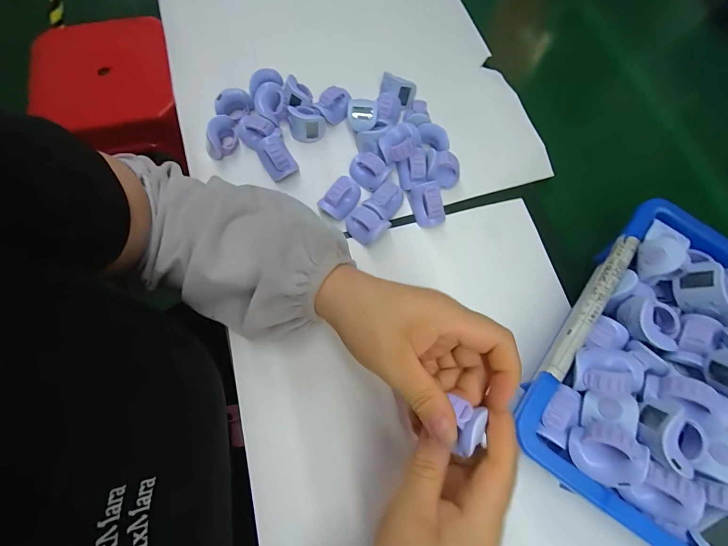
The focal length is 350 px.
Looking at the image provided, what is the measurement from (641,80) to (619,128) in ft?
0.695

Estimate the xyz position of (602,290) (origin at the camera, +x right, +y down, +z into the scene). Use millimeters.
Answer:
(182, 13, 269)

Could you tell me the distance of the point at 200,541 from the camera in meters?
0.271

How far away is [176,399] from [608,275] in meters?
0.366

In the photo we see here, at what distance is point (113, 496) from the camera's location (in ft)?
0.578

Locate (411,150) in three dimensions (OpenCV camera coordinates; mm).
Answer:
(46, -119, 340)

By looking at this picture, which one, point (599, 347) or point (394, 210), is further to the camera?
point (394, 210)

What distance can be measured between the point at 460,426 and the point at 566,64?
1.807 meters

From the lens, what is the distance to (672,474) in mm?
214

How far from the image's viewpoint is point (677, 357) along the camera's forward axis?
0.247 metres

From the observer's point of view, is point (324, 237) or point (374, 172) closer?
point (324, 237)

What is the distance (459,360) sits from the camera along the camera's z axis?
0.225 meters

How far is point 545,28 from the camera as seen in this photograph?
4.661ft

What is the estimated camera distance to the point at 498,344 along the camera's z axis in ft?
0.644

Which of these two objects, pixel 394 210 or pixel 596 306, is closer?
pixel 596 306

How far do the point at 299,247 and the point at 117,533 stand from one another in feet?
0.588

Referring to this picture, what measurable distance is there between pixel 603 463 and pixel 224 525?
280 millimetres

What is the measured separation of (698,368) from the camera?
0.793 ft

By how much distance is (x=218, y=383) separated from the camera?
0.306 m

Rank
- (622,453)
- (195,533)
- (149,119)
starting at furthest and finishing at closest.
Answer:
1. (149,119)
2. (195,533)
3. (622,453)

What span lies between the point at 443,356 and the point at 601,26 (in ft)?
5.742

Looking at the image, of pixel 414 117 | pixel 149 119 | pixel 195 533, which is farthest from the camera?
pixel 149 119

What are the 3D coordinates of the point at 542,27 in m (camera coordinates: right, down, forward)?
(0.721, -0.991, 1.420)
